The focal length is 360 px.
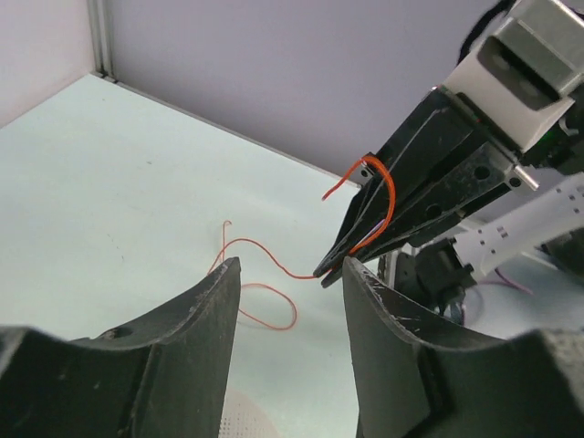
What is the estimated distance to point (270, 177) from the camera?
729 millimetres

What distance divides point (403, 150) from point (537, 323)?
686 mm

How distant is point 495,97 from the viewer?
19.0cm

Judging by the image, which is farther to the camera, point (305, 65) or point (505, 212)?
point (505, 212)

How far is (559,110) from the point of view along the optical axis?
17.6cm

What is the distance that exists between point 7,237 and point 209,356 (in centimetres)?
54.7

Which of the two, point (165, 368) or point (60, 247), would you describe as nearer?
point (165, 368)

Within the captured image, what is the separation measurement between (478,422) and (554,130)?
0.294 metres

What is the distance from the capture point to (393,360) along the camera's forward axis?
0.072 meters

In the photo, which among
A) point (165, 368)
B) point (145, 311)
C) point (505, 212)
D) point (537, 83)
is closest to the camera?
point (165, 368)

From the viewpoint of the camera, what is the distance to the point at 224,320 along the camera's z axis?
11.1 centimetres

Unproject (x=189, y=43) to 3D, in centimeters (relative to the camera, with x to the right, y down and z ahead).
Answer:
(-21.8, -36.8, 72.9)

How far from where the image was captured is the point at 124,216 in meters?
0.568

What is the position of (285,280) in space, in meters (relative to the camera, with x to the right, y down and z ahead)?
(-0.016, 0.096, 0.587)

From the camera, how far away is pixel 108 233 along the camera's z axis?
543 millimetres

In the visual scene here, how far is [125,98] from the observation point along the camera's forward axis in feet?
2.449

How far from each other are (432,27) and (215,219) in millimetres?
496

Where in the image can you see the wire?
[268,253]
